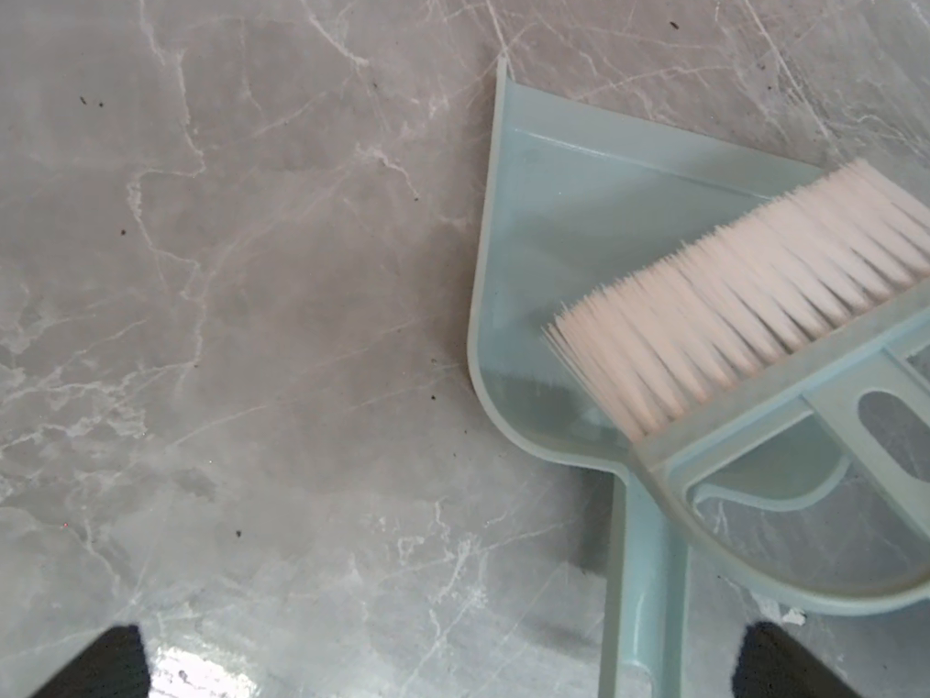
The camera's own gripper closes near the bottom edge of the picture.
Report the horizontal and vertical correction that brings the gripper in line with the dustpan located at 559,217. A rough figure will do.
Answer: right by 4 centimeters / up by 2 centimeters
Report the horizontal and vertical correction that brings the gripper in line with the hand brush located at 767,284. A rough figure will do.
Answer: right by 9 centimeters / up by 2 centimeters
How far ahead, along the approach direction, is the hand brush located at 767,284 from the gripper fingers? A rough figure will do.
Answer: approx. 9 centimeters
